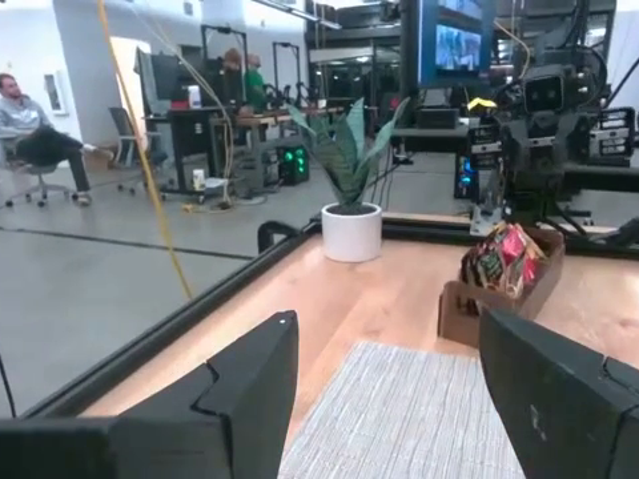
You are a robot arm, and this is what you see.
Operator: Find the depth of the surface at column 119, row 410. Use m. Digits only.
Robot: 0.37
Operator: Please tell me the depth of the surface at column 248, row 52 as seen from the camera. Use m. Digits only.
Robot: 5.16
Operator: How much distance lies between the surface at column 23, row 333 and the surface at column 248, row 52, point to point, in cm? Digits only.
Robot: 403
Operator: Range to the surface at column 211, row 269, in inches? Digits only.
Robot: 116
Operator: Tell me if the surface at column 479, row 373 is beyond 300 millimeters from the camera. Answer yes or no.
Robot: Yes.
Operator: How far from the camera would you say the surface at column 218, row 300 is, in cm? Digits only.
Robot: 54
